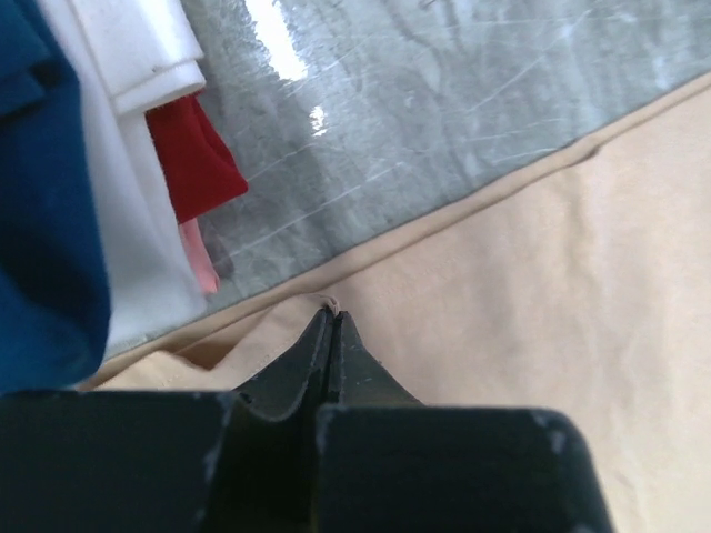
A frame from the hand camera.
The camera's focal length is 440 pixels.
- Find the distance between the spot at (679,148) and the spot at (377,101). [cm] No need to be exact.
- It comes to 14 centimeters.
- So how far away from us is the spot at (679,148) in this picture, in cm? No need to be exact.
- It's 19 centimeters away.
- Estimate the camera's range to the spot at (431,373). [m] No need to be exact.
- It's about 0.20 meters away.
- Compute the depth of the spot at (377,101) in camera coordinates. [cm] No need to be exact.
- 16 centimeters or so.
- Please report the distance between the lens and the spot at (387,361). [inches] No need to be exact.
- It's about 8 inches away.
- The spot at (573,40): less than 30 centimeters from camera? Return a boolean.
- True
